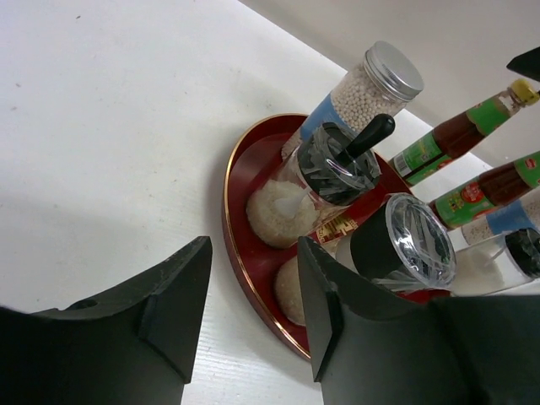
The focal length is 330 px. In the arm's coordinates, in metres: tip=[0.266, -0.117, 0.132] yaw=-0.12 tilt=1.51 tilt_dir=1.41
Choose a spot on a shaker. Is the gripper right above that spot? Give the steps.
Shaker: at (334, 168)
Where the gripper would land: (166, 314)
Offset right in the picture: about 0.066 m
Offset up in the picture: about 0.080 m
Picture right, in the arm's axes = (cos(yaw), sin(yaw)) = (cos(-0.12), sin(-0.12)) = (0.993, -0.120)
Picture up, in the arm's axes = (-sin(yaw), cos(yaw)) = (0.120, 0.993)
Move = offset right * picture right + offset up * picture up = 0.066 * (0.993, -0.120) + 0.080 * (0.120, 0.993) = (0.075, 0.072) m
New position = tip + move = (0.266, -0.117) + (0.075, 0.072) = (0.341, -0.045) m
Distance to move = sqrt(0.075^2 + 0.072^2) = 0.104 m
Lined up (within 0.02 m)? 0.104 >= 0.02, so no
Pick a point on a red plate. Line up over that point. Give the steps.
Red plate: at (256, 156)
Where the gripper would land: (166, 314)
Offset right in the picture: about 0.064 m
Offset up in the picture: about 0.177 m
Picture right, in the arm's axes = (cos(yaw), sin(yaw)) = (cos(-0.12), sin(-0.12)) = (0.993, -0.120)
Picture up, in the arm's axes = (-sin(yaw), cos(yaw)) = (0.120, 0.993)
Move = offset right * picture right + offset up * picture up = 0.064 * (0.993, -0.120) + 0.177 * (0.120, 0.993) = (0.085, 0.168) m
New position = tip + move = (0.266, -0.117) + (0.085, 0.168) = (0.351, 0.051) m
Distance to move = sqrt(0.085^2 + 0.168^2) = 0.188 m
Lined up before the move (within 0.02 m)? 0.188 >= 0.02, so no
